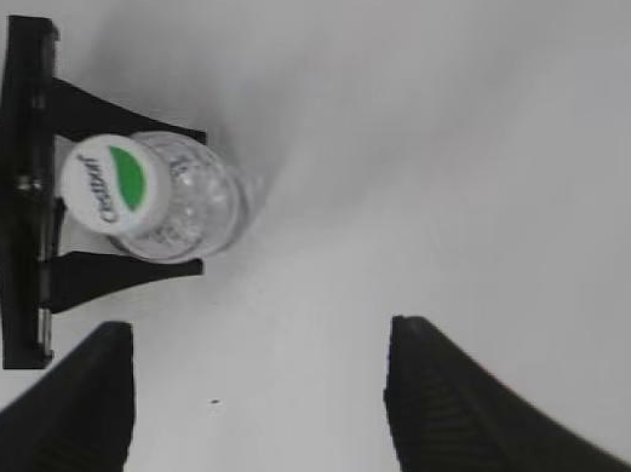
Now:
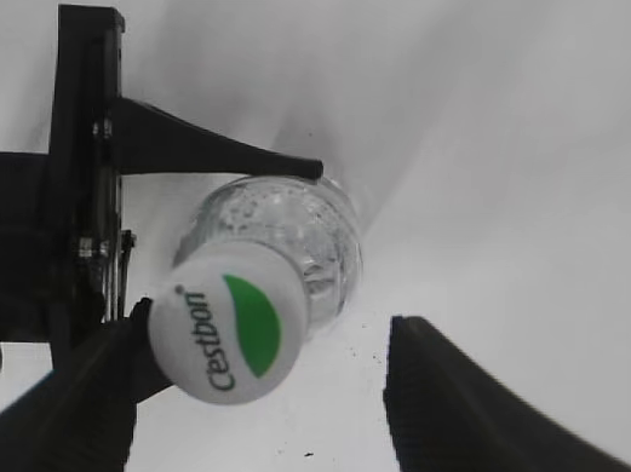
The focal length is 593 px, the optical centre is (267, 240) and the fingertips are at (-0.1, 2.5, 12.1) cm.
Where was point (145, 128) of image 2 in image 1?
[72, 103]
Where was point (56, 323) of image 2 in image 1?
[0, 242]
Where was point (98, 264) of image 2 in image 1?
[34, 203]
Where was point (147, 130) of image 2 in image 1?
[73, 104]
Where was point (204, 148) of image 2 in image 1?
[112, 116]
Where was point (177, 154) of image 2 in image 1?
[96, 123]
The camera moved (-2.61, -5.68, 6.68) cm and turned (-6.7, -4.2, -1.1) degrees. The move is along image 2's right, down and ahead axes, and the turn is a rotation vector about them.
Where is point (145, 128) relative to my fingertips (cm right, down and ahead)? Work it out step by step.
In image 1: (72, 103)
Lens distortion: small
Without the rotation = (72, 103) rotated by (6.7, 4.2, 1.1) degrees = (117, 28)
Parallax in y = 28 - 128 = -100 px
Pixels from centre = 28 - 240 = -212 px
Depth = (focal length · move down - pixels from centre · move ahead) / parallax = (593 · (-5.68) - (-212) · 6.68) / (-100) = (-3368.24 - (-1416.16)) / (-100) = -1952.08 / (-100) = 19.5 cm
Right of the camera = (x - centre x) · depth / focal length = (145 - 267) · 19.5 / 593 = -4.0 cm
Down from the camera = (y - centre y) · depth / focal length = (128 - 240) · 19.5 / 593 = -3.7 cm
Offset = (right, down, depth) - fingertips = (-4.0, -3.7, 19.5) - (-0.1, 2.5, 12.1) = (-3.9, -6.2, 7.4) cm
If I closed now, would that point be between the fingertips? no
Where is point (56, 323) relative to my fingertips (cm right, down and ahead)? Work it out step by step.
In image 1: (0, 242)
Lens distortion: small
Without the rotation = (0, 242) rotated by (6.7, 4.2, 1.1) degrees = (50, 169)
Parallax in y = 169 - 323 = -154 px
Pixels from centre = 169 - 240 = -71 px
Depth = (focal length · move down - pixels from centre · move ahead) / parallax = (593 · (-5.68) - (-71) · 6.68) / (-154) = (-3368.24 - (-474.28)) / (-154) = -2893.96 / (-154) = 18.8 cm
Right of the camera = (x - centre x) · depth / focal length = (56 - 267) · 18.8 / 593 = -6.7 cm
Down from the camera = (y - centre y) · depth / focal length = (323 - 240) · 18.8 / 593 = 2.6 cm
Offset = (right, down, depth) - fingertips = (-6.7, 2.6, 18.8) - (-0.1, 2.5, 12.1) = (-6.6, 0.1, 6.7) cm
If I closed now, would that point be between the fingertips? no
